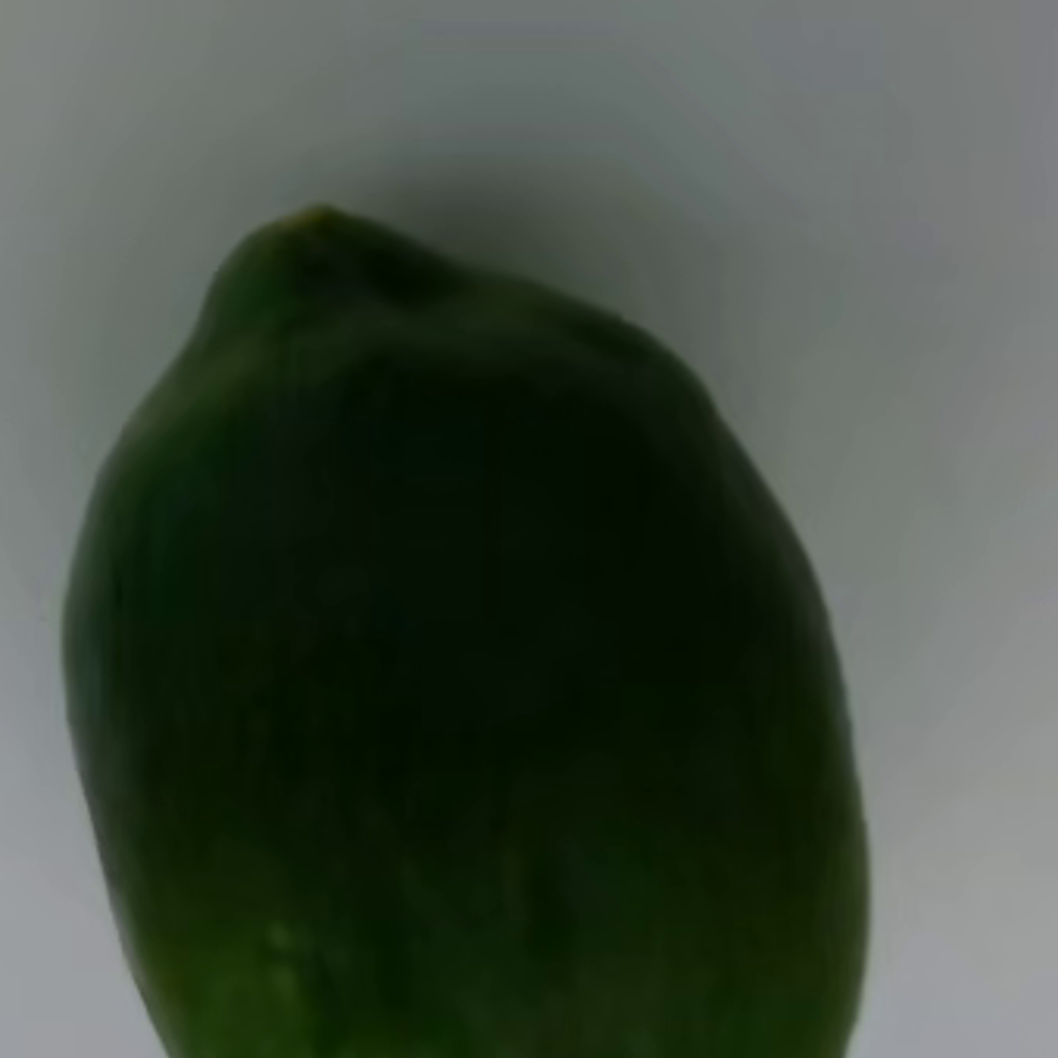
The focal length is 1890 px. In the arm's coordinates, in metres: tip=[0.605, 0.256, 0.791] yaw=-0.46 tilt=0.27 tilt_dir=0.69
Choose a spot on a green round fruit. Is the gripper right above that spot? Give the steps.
Green round fruit: pixel (469, 688)
Spot straight below the gripper: (489, 842)
Error right in the picture: about -0.003 m
Error up in the picture: about 0.014 m
Picture right, in the arm's axes = (cos(yaw), sin(yaw)) = (cos(-0.46), sin(-0.46)) = (0.896, -0.444)
Picture up, in the arm's axes = (-sin(yaw), cos(yaw)) = (0.444, 0.896)
Move = error right * picture right + error up * picture up = -0.003 * (0.896, -0.444) + 0.014 * (0.444, 0.896) = (0.004, 0.014) m
New position = tip + move = (0.605, 0.256) + (0.004, 0.014) = (0.609, 0.270) m
Length of the move = sqrt(0.004^2 + 0.014^2) = 0.015 m
Lined up (within 0.02 m)? 0.015 < 0.02, so yes
